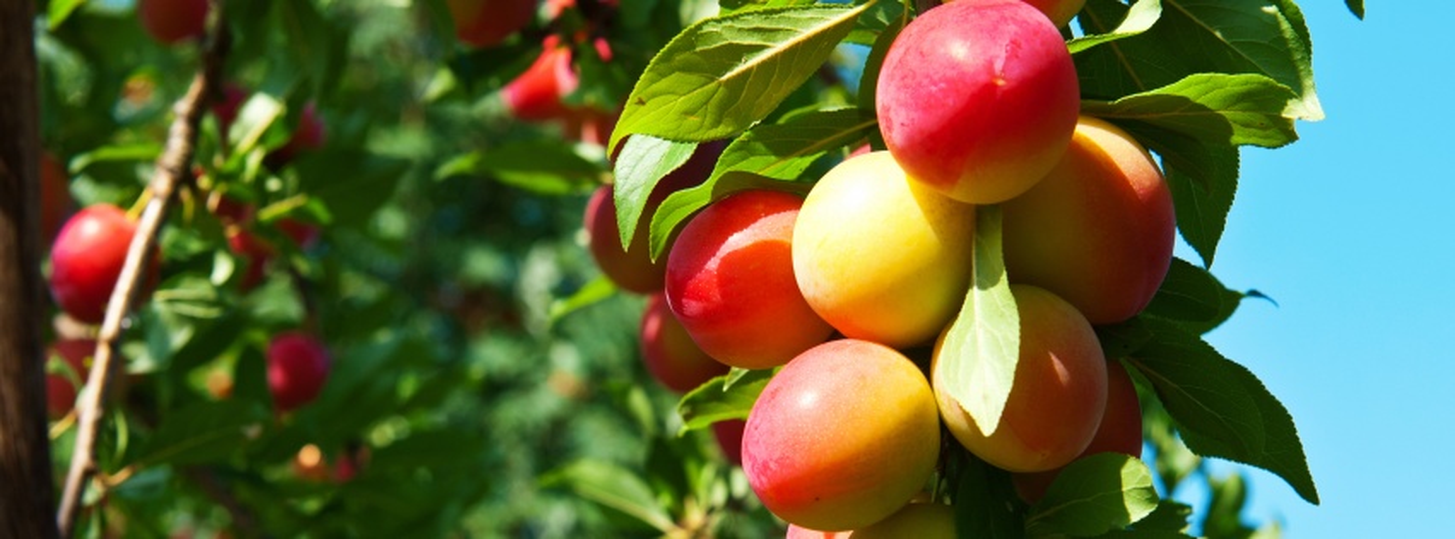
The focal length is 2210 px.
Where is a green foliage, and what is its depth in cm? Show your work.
Pixel: (983, 332)
Endpoints: (980, 430), (992, 206)
Size in pixels = sqrt((992 - 980)^2 + (430 - 206)^2) = 224 px
Real size ≈ 4.6 cm
Distance = focal length * real size / size in pixels = 2210 * 4.6 / 224 = 45.4 cm
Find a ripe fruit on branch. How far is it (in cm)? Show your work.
Pixel: (1095, 226)
Endpoints: (1079, 310), (1113, 125)
Size in pixels = sqrt((1113 - 1079)^2 + (310 - 125)^2) = 188 px
Real size ≈ 4.0 cm
Distance = focal length * real size / size in pixels = 2210 * 4.0 / 188 = 47.0 cm
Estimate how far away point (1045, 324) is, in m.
0.465
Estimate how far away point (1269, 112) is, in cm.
47.7
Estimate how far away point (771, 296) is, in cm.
50.9
